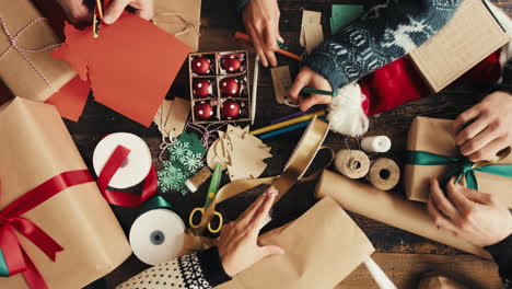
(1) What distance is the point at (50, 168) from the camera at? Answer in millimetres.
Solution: Roughly 878 mm.
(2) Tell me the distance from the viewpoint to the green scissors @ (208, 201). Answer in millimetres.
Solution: Roughly 1011 mm.
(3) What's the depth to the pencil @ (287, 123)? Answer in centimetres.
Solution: Roughly 101.6 cm.
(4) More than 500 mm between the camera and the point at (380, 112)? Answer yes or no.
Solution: Yes.
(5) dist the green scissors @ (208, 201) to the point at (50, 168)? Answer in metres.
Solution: Roughly 0.335 m.
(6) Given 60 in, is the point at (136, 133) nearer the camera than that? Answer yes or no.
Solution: Yes.
